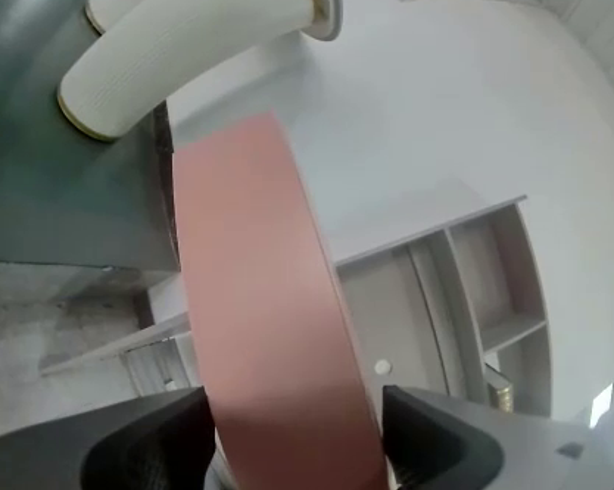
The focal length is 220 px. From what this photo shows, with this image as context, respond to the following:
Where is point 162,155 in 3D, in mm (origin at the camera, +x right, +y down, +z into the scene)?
(-572, -383, 795)

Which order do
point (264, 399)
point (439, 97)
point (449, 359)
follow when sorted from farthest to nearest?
point (439, 97) → point (449, 359) → point (264, 399)

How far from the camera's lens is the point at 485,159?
59.1 centimetres

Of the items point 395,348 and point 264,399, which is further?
point 395,348

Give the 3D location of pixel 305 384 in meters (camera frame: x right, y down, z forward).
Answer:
(0.000, 0.048, 0.066)

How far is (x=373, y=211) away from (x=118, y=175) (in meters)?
0.783

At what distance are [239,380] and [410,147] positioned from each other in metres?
0.744

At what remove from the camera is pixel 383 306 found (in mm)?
569

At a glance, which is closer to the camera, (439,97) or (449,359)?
(449,359)

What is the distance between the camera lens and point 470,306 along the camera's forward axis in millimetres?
415

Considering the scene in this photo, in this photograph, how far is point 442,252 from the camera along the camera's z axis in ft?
1.600

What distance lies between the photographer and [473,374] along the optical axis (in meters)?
0.429

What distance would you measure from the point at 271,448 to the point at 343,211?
0.615 metres

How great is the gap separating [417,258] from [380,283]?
0.120 metres

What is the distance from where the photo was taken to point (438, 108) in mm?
640

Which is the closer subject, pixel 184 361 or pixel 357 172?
pixel 184 361

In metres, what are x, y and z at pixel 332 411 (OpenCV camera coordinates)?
(0.009, 0.057, 0.063)

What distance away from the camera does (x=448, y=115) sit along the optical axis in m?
0.630

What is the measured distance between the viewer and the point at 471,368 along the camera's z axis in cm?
43.4

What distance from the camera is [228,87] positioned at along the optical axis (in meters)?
0.790

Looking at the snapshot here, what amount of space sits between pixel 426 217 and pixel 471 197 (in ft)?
0.535

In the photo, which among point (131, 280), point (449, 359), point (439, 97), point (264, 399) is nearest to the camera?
point (264, 399)
